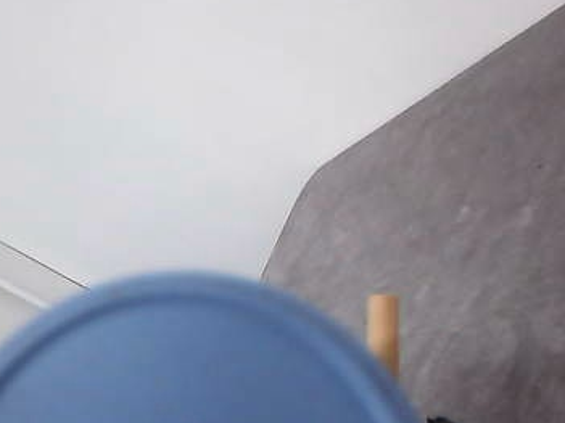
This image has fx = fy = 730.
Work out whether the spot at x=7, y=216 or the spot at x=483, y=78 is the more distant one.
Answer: the spot at x=7, y=216
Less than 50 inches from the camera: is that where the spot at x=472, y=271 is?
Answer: yep
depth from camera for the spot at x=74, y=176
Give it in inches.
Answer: about 36.7 inches
